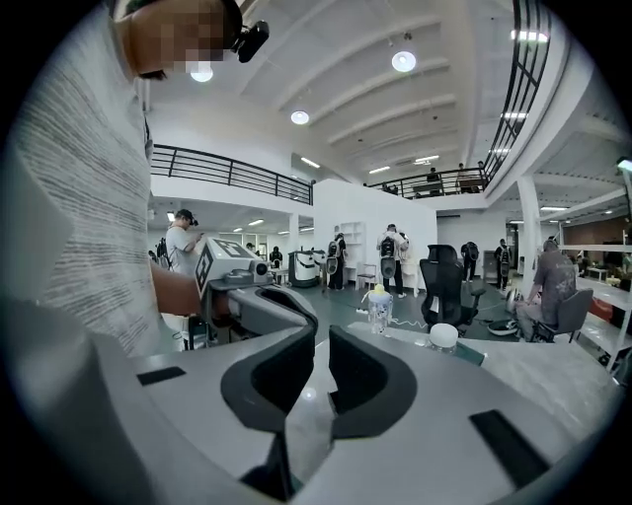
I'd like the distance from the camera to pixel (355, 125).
4.43 meters, roughly.
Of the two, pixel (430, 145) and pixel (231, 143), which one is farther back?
Pixel (430, 145) lies farther out.
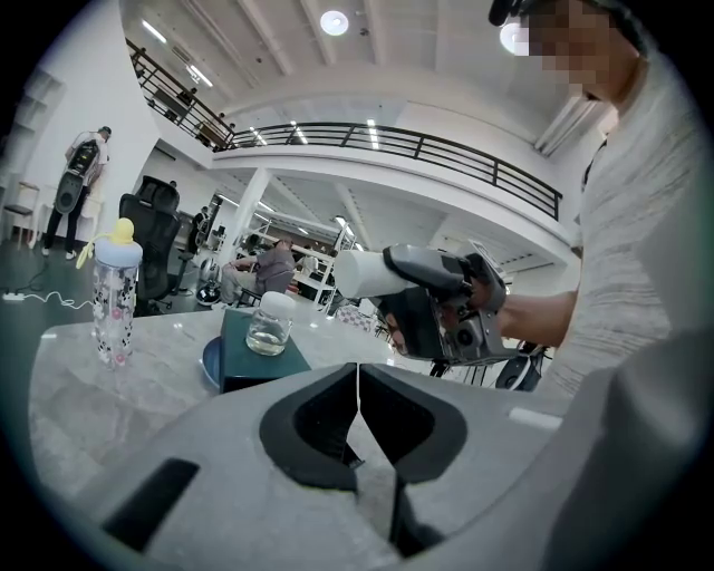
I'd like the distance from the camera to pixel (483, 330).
0.14 meters, roughly.
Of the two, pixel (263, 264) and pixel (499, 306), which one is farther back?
Pixel (263, 264) lies farther out.
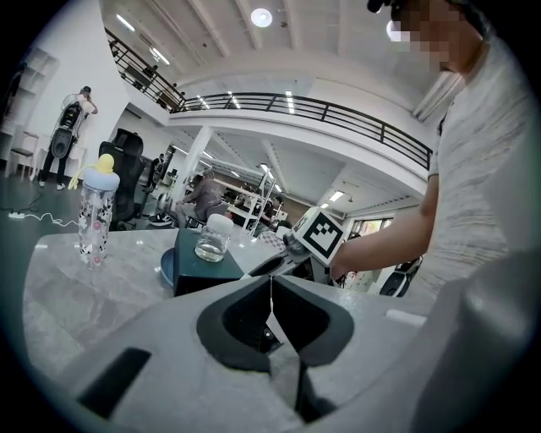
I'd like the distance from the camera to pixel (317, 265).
0.17 meters, roughly.
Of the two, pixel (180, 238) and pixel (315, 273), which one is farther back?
Pixel (180, 238) lies farther out.
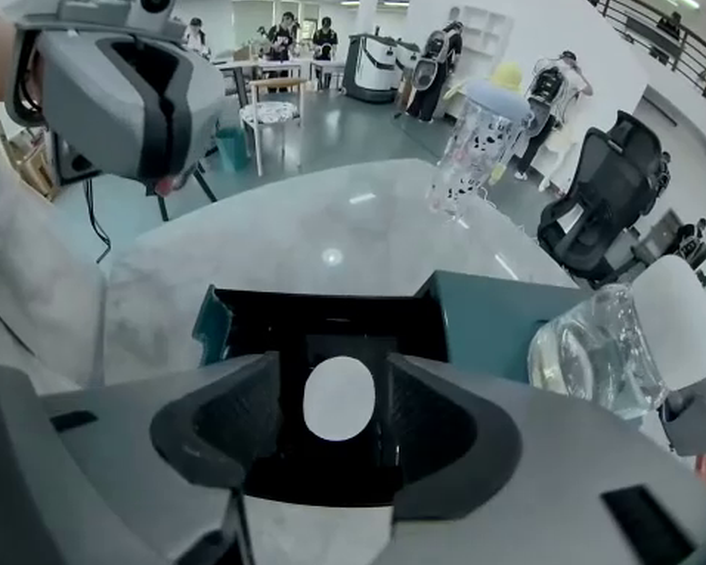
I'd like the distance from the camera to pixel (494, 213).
0.40 meters, roughly.
